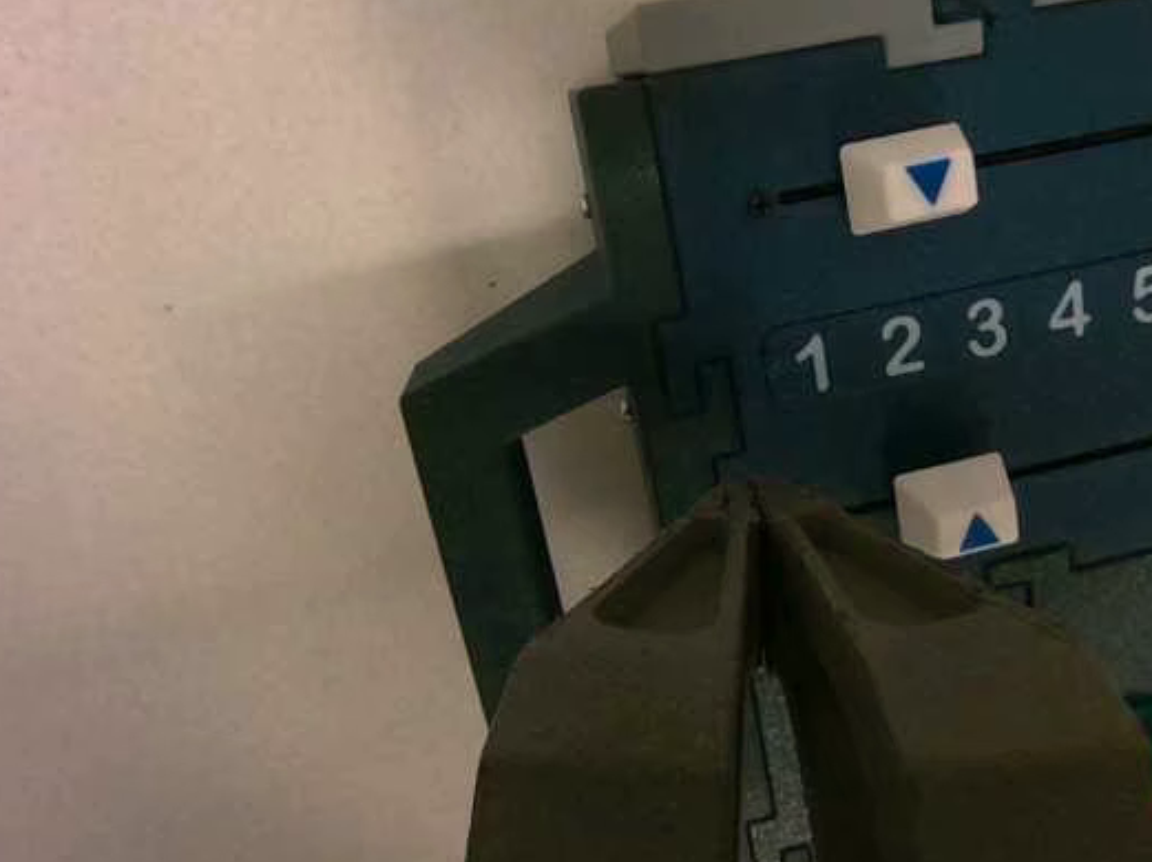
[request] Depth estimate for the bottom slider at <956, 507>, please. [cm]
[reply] approximately 15.6 centimetres
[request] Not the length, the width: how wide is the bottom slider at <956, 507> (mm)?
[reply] approximately 20 millimetres
